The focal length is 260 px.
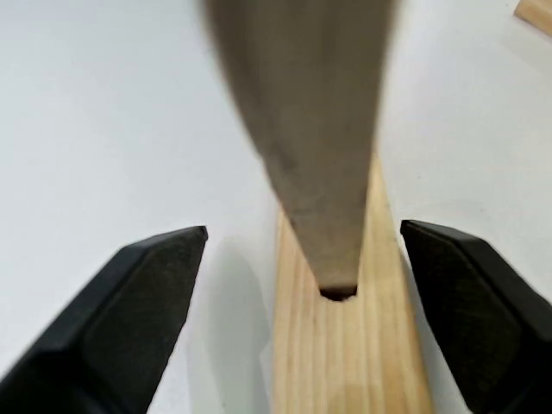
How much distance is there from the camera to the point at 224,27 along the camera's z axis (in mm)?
32

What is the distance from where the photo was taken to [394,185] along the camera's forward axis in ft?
0.390

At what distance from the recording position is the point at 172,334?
7.7 cm

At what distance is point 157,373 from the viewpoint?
2.70 inches

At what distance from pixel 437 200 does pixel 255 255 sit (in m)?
0.082

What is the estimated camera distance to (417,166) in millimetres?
123

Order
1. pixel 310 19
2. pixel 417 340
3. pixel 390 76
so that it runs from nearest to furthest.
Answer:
pixel 310 19
pixel 417 340
pixel 390 76

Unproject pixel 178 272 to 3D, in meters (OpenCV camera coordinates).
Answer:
(-0.035, 0.016, 0.081)

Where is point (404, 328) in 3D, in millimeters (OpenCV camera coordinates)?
(33, 32, 78)

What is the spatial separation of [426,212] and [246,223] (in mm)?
78

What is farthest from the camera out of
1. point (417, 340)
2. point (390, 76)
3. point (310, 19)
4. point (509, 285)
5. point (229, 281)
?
point (390, 76)

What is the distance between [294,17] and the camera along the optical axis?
2.8 centimetres

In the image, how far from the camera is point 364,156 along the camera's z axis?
0.043m

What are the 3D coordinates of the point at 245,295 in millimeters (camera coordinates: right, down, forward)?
(-19, 30, 103)

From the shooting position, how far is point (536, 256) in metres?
0.101

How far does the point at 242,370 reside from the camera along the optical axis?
0.303ft

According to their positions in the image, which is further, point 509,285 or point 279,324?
point 279,324

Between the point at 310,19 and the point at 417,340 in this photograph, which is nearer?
the point at 310,19

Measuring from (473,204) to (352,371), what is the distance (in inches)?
3.44

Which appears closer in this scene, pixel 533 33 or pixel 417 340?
pixel 417 340

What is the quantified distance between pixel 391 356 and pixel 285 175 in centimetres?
6.4
